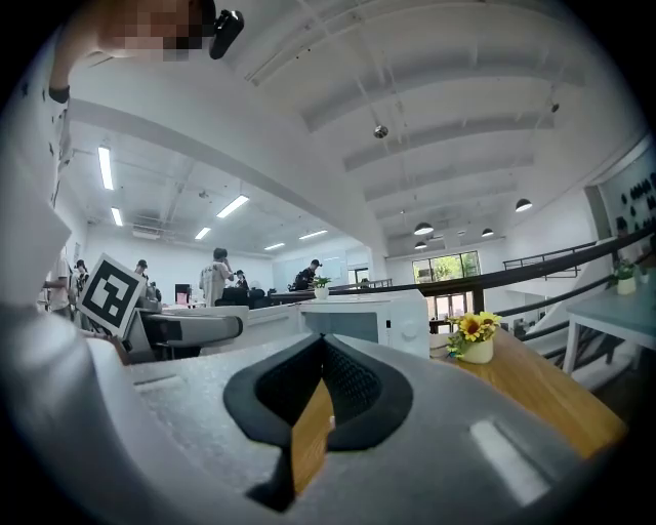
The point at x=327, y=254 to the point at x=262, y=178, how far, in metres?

It comes to 4.303 metres.

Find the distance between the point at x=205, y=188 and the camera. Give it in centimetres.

Roughly 292.1 centimetres.

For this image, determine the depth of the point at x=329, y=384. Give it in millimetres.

Its depth is about 91 millimetres.

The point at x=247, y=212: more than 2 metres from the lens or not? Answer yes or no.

Yes.

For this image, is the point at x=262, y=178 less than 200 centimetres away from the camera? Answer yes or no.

Yes.

